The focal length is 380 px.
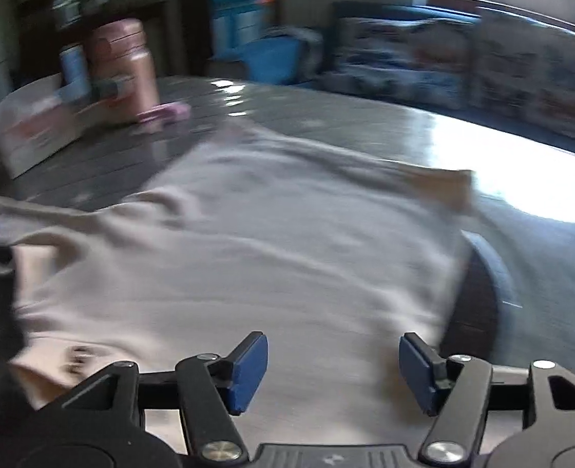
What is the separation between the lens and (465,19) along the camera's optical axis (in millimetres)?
1388

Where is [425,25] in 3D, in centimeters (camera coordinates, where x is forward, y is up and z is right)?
(142.6, 93.0, 58.2)

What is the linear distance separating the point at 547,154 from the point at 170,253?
442mm

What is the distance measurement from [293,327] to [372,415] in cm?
7.2

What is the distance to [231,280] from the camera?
25.7 centimetres

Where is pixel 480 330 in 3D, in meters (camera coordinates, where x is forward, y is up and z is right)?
(0.211, -0.060, 0.120)

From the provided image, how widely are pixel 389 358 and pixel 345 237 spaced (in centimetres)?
11.1

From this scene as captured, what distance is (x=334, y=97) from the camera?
1.744ft

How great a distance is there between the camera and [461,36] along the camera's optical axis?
137.5 centimetres

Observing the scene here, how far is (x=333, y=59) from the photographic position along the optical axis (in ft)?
5.406

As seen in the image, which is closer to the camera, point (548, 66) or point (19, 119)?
point (19, 119)

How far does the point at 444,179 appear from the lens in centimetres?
31.5

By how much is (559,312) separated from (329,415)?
174mm

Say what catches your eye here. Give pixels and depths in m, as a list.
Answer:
- white box (33, 131): 0.429 m
- pink bottle (125, 67): 0.466 m
- dark round disc (479, 298): 0.231 m

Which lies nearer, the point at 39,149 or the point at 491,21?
the point at 39,149

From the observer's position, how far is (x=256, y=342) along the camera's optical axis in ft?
0.378

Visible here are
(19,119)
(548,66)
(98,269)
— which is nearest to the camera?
(98,269)

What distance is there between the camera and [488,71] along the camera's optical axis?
4.429ft
